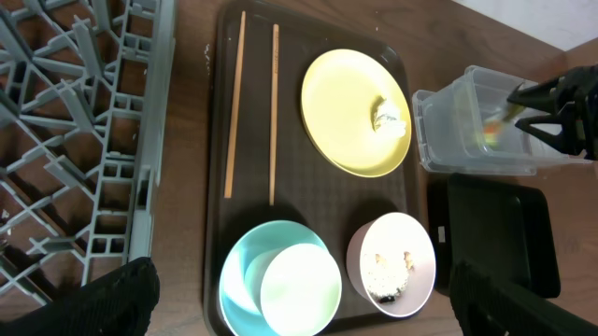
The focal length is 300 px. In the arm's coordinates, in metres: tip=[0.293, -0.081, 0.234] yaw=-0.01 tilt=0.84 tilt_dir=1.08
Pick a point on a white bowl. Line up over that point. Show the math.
White bowl: pixel (393, 234)
Spot straight below the gripper: (187, 257)
Offset right in the image ≈ 0.255 m
Offset up in the image ≈ 0.031 m
Image right, in the arm's axes = (cos(yaw), sin(yaw)) = (cos(-0.01), sin(-0.01)) = (1.000, -0.010)
Image up, in the arm's axes = (-sin(yaw), cos(yaw)) = (0.010, 1.000)
Move = offset right × image right + offset up × image up = 0.255 × (1.000, -0.010) + 0.031 × (0.010, 1.000) = (0.255, 0.028) m
Target = tip + move = (0.293, -0.081) + (0.255, 0.028) = (0.548, -0.053) m
Distance to move = √(0.255² + 0.028²) = 0.257 m
Lined up before moving (within 0.02 m)? 0.257 ≥ 0.02, so no
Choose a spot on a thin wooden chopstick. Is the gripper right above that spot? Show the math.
Thin wooden chopstick: pixel (241, 31)
Spot straight below the gripper: (187, 257)
Offset right in the image ≈ 0.032 m
Offset up in the image ≈ 0.272 m
Image right, in the arm's axes = (cos(yaw), sin(yaw)) = (cos(-0.01), sin(-0.01)) = (1.000, -0.010)
Image up, in the arm's axes = (-sin(yaw), cos(yaw)) = (0.010, 1.000)
Move = offset right × image right + offset up × image up = 0.032 × (1.000, -0.010) + 0.272 × (0.010, 1.000) = (0.035, 0.272) m
Target = tip + move = (0.293, -0.081) + (0.035, 0.272) = (0.328, 0.191) m
Distance to move = √(0.035² + 0.272²) = 0.274 m
Lined up (within 0.02 m)? 0.274 ≥ 0.02, so no
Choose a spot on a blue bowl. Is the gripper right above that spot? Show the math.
Blue bowl: pixel (275, 234)
Spot straight below the gripper: (187, 257)
Offset right in the image ≈ 0.073 m
Offset up in the image ≈ 0.024 m
Image right, in the arm's axes = (cos(yaw), sin(yaw)) = (cos(-0.01), sin(-0.01)) = (1.000, -0.010)
Image up, in the arm's axes = (-sin(yaw), cos(yaw)) = (0.010, 1.000)
Move = offset right × image right + offset up × image up = 0.073 × (1.000, -0.010) + 0.024 × (0.010, 1.000) = (0.073, 0.023) m
Target = tip + move = (0.293, -0.081) + (0.073, 0.023) = (0.366, -0.058) m
Distance to move = √(0.073² + 0.023²) = 0.077 m
Lined up (within 0.02 m)? 0.077 ≥ 0.02, so no
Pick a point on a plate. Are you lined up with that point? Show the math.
Plate: pixel (349, 83)
Spot straight below the gripper: (187, 257)
Offset right in the image ≈ 0.196 m
Offset up in the image ≈ 0.244 m
Image right, in the arm's axes = (cos(yaw), sin(yaw)) = (cos(-0.01), sin(-0.01)) = (1.000, -0.010)
Image up, in the arm's axes = (-sin(yaw), cos(yaw)) = (0.010, 1.000)
Move = offset right × image right + offset up × image up = 0.196 × (1.000, -0.010) + 0.244 × (0.010, 1.000) = (0.198, 0.242) m
Target = tip + move = (0.293, -0.081) + (0.198, 0.242) = (0.491, 0.161) m
Distance to move = √(0.198² + 0.242²) = 0.313 m
Lined up (within 0.02 m)? 0.313 ≥ 0.02, so no
